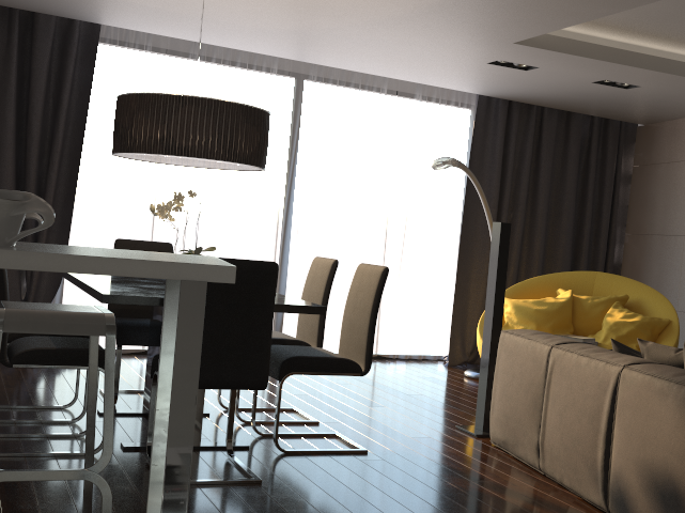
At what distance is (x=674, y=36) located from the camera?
645 centimetres

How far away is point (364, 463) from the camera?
4.62 meters

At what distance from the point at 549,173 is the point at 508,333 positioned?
4164mm

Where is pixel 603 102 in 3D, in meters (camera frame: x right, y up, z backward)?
(2.31, 1.37, -8.26)

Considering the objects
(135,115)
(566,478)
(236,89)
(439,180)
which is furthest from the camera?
(439,180)

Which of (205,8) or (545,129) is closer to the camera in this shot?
(205,8)

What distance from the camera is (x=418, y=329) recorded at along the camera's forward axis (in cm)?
892

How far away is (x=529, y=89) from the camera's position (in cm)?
797

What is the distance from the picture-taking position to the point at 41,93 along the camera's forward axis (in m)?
6.99

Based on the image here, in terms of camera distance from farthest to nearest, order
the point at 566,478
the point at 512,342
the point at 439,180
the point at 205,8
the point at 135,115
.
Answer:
the point at 439,180 > the point at 205,8 > the point at 512,342 > the point at 135,115 > the point at 566,478

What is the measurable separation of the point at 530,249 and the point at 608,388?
5152 mm

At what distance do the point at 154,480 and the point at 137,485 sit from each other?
117 centimetres

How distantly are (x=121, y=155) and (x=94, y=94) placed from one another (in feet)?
8.76

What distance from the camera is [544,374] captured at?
4.65 metres

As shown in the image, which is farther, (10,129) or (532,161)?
(532,161)

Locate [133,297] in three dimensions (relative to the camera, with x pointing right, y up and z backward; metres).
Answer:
(-0.91, -0.18, -4.12)

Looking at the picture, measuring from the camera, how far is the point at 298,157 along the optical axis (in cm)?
823

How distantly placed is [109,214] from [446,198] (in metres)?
3.19

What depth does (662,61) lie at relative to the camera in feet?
22.2

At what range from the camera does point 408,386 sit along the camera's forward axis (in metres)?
7.25

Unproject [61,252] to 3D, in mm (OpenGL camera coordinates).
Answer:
(-631, 9, -2131)

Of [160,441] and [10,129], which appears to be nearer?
[160,441]

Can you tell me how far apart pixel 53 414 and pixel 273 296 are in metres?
1.82
